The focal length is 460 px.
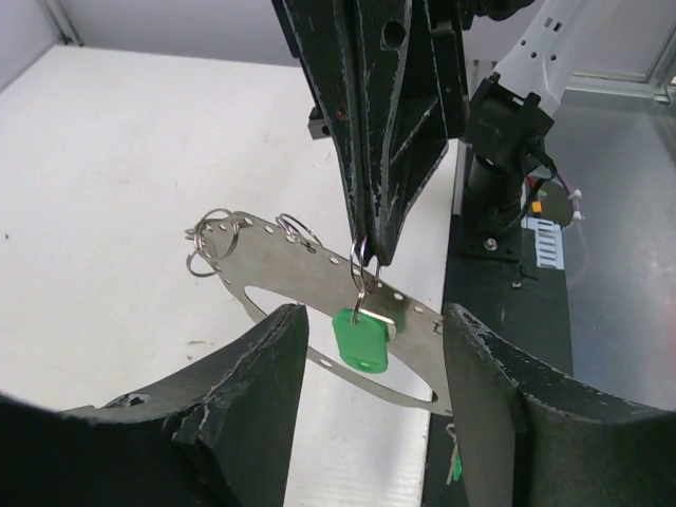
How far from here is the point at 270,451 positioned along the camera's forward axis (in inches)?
4.09

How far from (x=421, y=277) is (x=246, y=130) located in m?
0.336

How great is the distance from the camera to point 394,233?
0.580 feet

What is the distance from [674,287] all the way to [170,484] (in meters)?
0.554

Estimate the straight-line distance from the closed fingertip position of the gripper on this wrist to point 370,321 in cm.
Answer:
4.7

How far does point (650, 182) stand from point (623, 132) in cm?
10.1

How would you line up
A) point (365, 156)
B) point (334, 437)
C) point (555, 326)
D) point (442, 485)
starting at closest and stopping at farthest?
point (365, 156)
point (442, 485)
point (334, 437)
point (555, 326)

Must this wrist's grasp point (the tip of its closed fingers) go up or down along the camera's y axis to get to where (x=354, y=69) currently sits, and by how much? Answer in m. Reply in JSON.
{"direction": "up", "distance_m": 0.088}

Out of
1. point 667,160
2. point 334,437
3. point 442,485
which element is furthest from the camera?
point 667,160

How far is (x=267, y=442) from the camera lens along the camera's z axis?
0.101m

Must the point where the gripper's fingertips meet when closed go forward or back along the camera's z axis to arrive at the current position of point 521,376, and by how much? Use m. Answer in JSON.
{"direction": "back", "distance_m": 0.066}

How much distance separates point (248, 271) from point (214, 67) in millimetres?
643

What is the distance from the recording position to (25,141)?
0.669 meters

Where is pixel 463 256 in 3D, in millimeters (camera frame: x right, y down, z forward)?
(140, 3, 501)

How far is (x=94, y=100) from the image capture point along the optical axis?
2.363 feet

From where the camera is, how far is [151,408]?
68 mm

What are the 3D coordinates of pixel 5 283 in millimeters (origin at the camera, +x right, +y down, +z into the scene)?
(-358, 33, 524)

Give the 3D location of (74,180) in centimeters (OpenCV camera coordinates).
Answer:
(-33.5, -9.4, 61.4)

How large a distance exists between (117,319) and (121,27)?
574 mm

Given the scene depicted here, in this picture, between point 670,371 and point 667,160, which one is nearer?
point 670,371

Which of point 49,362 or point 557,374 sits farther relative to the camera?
point 49,362

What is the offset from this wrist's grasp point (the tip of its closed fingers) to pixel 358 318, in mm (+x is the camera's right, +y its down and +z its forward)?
(-3, 8, 47)

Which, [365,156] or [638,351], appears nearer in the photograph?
[365,156]

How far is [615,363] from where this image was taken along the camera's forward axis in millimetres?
415

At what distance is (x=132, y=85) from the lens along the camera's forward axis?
0.743 m

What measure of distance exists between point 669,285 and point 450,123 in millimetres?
409

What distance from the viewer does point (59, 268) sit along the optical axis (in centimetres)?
53.1
